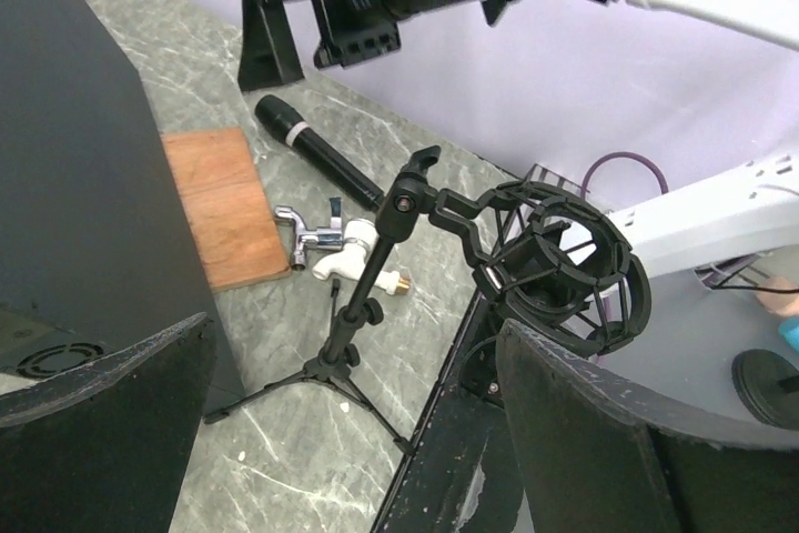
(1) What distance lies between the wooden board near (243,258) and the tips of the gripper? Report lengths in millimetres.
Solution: 398 millimetres
